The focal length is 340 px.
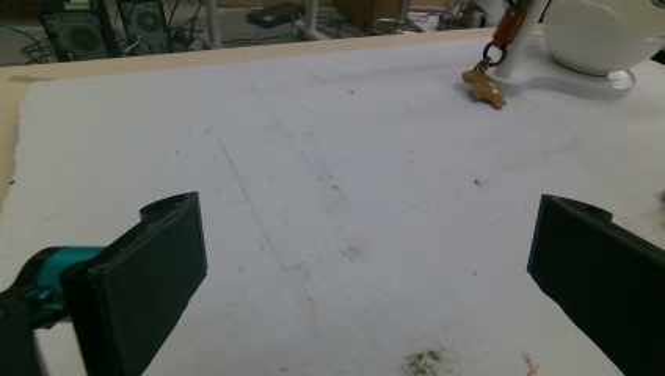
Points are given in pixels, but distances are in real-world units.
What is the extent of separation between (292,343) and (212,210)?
100mm

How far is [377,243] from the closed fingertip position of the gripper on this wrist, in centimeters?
10.7

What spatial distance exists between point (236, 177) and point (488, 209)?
18.5cm

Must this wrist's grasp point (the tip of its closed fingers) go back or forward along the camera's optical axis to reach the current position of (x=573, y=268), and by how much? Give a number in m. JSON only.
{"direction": "back", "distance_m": 0.037}

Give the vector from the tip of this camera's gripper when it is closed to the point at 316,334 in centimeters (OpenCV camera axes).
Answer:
(-1.8, 6.6, 5.6)

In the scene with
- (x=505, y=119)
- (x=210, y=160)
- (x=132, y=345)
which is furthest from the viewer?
(x=505, y=119)

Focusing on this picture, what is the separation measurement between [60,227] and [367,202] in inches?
7.41

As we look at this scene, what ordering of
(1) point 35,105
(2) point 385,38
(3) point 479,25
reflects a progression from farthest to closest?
1. (3) point 479,25
2. (2) point 385,38
3. (1) point 35,105

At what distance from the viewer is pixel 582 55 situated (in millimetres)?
410

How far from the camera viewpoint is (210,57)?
1.302 ft

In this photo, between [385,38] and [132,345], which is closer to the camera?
[132,345]

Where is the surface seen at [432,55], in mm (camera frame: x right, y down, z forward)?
(131, -175, 447)

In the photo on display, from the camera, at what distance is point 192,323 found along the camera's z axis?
0.166 m

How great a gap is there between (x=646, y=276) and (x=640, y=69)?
25.12 inches

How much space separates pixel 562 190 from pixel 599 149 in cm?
9.8

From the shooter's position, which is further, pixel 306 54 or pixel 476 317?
pixel 306 54

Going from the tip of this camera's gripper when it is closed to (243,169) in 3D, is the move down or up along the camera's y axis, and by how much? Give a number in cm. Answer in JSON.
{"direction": "up", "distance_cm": 2.1}

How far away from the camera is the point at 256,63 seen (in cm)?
37.0

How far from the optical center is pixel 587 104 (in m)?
0.401

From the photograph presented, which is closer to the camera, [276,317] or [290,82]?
[276,317]

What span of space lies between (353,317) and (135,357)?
132 mm

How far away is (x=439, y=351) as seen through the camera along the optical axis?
17.1 centimetres

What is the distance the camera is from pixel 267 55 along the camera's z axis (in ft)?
1.312

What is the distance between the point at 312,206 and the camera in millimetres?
232

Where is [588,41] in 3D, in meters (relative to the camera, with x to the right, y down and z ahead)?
(0.300, -0.172, 0.396)

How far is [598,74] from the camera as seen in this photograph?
42.6 centimetres

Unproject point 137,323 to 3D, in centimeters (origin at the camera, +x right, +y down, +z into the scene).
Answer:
(-3.6, 2.5, 6.1)
